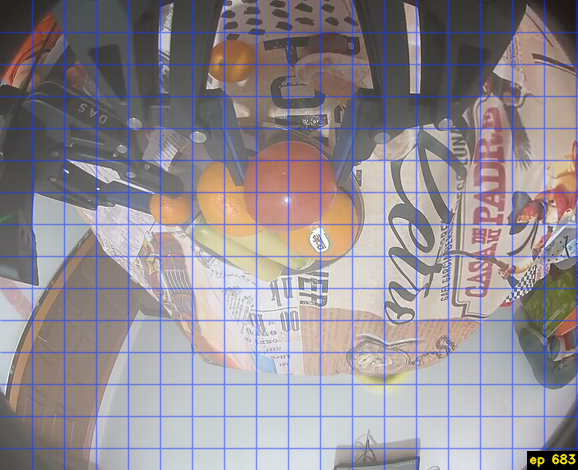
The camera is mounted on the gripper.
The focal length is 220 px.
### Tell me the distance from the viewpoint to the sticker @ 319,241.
about 6.0 inches

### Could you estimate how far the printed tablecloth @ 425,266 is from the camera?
about 8.1 inches

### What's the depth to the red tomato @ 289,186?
about 3.8 inches

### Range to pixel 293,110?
about 5.9 inches

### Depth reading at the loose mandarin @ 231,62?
about 4.3 inches

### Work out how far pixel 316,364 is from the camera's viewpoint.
about 16.6 inches

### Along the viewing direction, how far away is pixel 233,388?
about 42.2 inches

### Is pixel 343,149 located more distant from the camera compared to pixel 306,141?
no

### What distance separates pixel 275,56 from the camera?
about 4.8 inches

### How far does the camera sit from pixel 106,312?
about 53.6 inches

